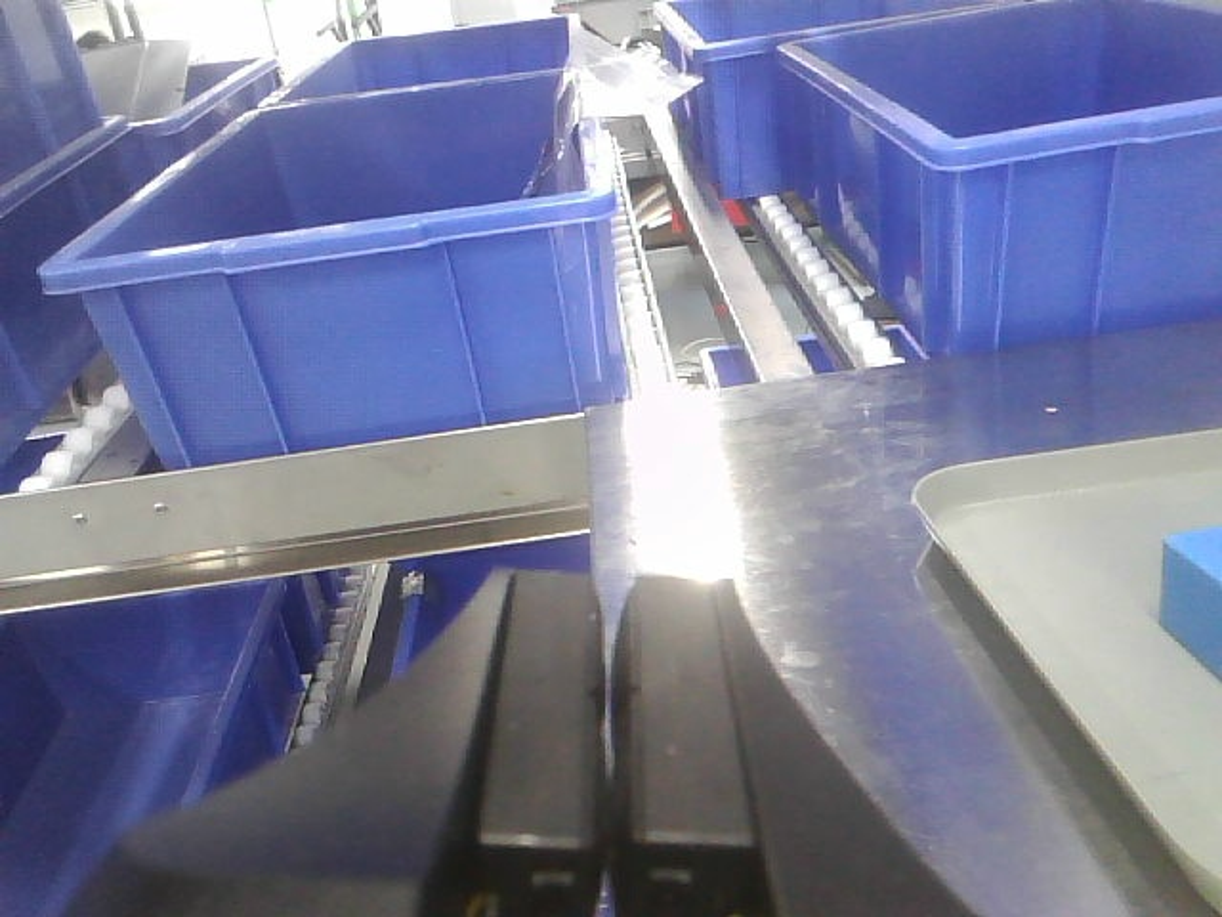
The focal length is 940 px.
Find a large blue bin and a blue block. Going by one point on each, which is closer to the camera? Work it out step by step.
Large blue bin: at (396, 62), depth: about 139.2 cm
Blue block: at (1190, 612), depth: about 31.1 cm
Comparison: 31.1 < 139.2
Closer to the camera: blue block
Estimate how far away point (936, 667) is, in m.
0.34
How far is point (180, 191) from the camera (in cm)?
75.4
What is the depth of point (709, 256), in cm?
85.4
